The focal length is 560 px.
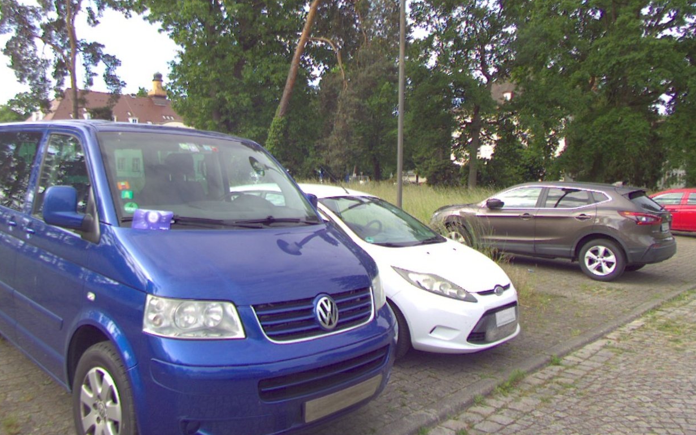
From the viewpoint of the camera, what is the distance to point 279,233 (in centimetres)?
336

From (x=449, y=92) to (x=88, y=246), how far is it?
40.7m

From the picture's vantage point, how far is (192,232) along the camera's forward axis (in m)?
2.98

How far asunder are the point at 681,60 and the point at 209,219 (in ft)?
161

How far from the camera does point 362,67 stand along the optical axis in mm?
33002

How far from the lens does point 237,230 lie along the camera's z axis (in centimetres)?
318

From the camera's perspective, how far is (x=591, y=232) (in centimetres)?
1006

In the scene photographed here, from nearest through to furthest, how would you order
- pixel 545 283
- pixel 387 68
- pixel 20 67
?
pixel 545 283
pixel 387 68
pixel 20 67

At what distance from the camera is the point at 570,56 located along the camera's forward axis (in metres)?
50.0

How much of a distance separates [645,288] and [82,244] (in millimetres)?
8710

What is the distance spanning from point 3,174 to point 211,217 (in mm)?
2071

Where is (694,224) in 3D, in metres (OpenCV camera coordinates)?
(10.27, 0.13, 18.43)

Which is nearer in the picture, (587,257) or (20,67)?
(587,257)

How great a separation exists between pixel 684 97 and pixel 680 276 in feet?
132

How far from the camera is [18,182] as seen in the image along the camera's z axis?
398cm

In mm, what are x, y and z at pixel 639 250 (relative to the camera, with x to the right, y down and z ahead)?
(4592, 476, 9712)

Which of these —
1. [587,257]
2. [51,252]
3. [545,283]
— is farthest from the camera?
[587,257]

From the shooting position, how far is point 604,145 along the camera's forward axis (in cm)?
4510

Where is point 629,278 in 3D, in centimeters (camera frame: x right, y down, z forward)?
(468, 96, 1029)

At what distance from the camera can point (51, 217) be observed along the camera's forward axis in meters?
2.94

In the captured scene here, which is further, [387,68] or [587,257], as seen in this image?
[387,68]

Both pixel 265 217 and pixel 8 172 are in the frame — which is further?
pixel 8 172

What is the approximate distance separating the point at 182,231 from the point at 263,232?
509 mm
